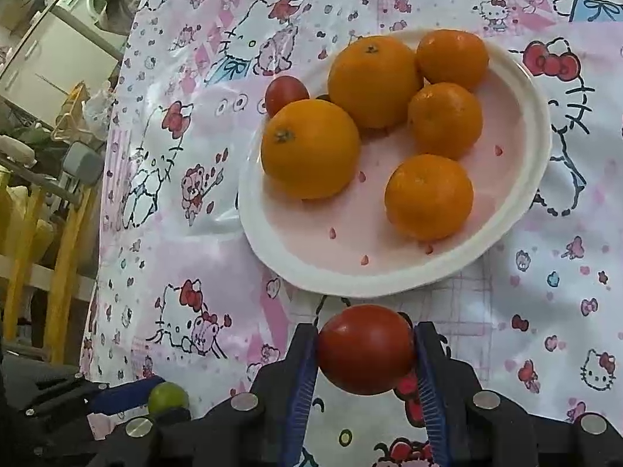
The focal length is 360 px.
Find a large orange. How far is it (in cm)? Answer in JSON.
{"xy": [309, 150], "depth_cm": 19.4}
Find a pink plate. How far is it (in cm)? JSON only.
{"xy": [339, 245], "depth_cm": 21.2}
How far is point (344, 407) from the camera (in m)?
0.18
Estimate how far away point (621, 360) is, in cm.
13.0
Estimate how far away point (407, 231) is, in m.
0.18
